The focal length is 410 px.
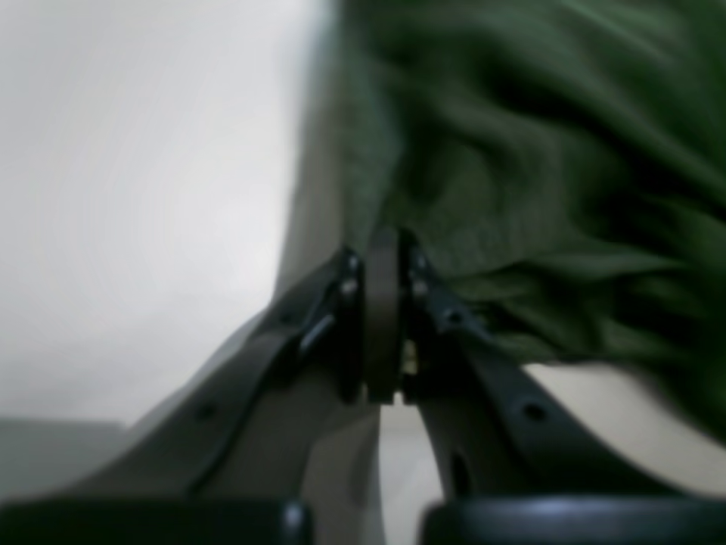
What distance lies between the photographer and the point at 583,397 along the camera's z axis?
155 millimetres

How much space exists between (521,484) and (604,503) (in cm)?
1.7

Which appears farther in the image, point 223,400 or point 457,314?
point 457,314

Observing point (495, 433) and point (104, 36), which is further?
point (104, 36)

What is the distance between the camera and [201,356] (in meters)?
0.112

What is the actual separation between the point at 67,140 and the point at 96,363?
0.060 metres

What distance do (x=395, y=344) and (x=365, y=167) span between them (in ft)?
0.199

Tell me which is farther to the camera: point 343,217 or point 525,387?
point 343,217

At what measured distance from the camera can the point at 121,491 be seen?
49 millimetres

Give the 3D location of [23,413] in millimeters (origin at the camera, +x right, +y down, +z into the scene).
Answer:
(-80, 33, 98)

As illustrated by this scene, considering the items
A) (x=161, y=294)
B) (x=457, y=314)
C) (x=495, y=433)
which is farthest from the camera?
(x=161, y=294)

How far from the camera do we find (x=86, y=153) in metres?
0.114

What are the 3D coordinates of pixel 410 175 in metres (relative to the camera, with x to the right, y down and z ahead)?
(0.016, -0.033, 0.140)

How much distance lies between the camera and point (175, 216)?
118 millimetres

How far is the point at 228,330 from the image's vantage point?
0.116 metres

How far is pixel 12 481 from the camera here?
0.313 feet

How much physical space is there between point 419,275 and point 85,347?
0.281ft

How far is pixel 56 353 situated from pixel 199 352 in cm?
3.3

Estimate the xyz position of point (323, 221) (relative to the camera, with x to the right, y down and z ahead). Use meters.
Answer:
(-0.012, -0.016, 0.131)

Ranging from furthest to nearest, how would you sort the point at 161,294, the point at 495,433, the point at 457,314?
the point at 161,294
the point at 457,314
the point at 495,433

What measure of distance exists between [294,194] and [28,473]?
9.7 cm

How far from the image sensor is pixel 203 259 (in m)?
0.118

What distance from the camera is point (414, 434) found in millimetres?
124
